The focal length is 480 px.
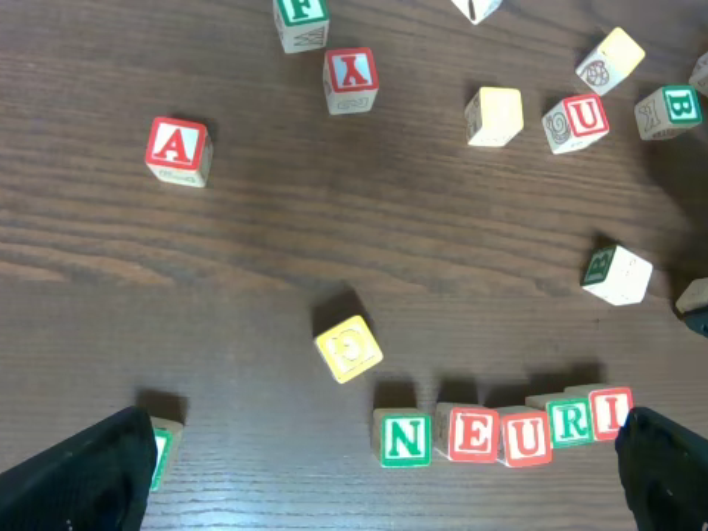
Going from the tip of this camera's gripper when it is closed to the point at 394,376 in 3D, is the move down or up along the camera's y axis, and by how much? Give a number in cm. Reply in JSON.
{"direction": "down", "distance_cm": 3.8}

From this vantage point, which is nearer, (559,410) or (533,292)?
(559,410)

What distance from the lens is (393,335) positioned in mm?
314

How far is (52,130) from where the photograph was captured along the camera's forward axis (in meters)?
0.305

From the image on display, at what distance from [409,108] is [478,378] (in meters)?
0.194

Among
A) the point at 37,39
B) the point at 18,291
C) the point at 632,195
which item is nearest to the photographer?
the point at 18,291

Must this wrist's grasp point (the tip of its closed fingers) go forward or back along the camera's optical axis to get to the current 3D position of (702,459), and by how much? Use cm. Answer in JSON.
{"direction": "back", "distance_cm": 2.8}

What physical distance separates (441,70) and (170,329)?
259mm

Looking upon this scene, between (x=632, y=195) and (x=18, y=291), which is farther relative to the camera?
(x=632, y=195)

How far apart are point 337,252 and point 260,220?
0.054 m

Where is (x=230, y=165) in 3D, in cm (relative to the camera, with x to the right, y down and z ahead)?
(-8.0, -6.5, 31.7)

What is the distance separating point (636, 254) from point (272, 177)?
272 mm

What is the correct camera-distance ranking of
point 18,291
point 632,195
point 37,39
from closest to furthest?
1. point 18,291
2. point 37,39
3. point 632,195

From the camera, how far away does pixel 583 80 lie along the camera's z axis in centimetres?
36.3

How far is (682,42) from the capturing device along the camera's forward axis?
15.13 inches

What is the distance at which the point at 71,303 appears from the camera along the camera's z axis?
29.1 centimetres

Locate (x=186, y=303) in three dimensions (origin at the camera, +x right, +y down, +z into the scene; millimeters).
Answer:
(-102, 23, 300)

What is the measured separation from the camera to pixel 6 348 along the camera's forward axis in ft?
0.928

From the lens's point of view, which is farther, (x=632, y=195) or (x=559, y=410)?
(x=632, y=195)

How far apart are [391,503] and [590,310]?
0.192 meters

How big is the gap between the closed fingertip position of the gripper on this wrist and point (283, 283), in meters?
0.221

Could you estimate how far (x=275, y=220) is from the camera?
0.315m

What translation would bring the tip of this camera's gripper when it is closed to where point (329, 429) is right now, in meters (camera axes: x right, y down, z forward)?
(-0.020, 0.069, 0.204)

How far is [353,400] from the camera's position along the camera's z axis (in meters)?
0.304

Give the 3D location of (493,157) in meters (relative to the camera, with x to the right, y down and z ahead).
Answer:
(0.102, -0.079, 0.343)

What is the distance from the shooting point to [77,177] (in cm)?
30.3

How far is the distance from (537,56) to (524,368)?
0.237m
